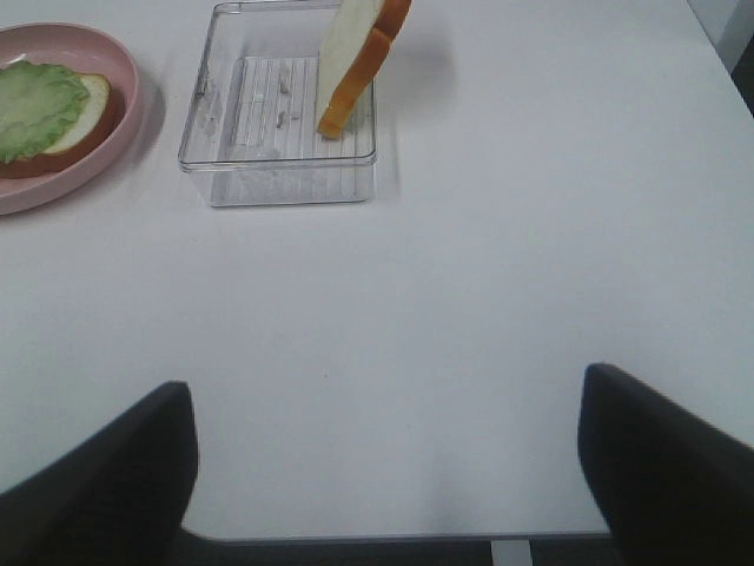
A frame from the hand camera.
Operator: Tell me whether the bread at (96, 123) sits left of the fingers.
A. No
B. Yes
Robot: B
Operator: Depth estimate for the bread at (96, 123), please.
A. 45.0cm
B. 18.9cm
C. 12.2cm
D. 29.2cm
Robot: A
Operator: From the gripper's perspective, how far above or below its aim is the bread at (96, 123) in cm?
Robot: Up: 1.0cm.
